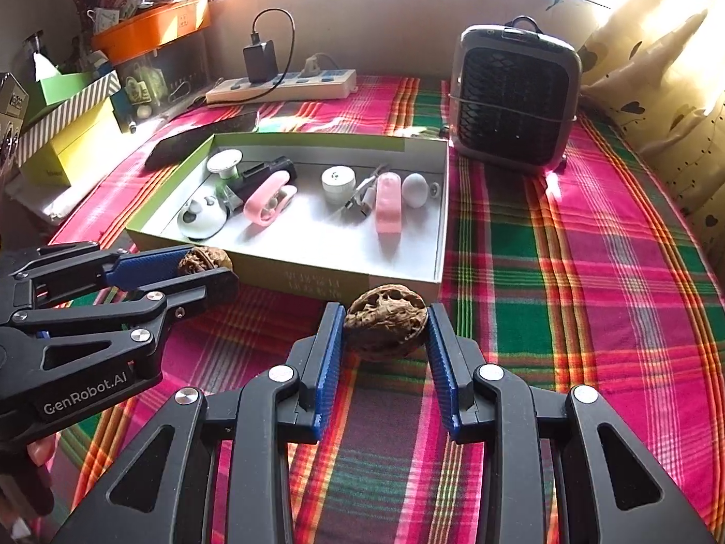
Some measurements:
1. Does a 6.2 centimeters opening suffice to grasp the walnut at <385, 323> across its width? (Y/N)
Y
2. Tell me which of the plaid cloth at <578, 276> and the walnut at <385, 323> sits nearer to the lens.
walnut
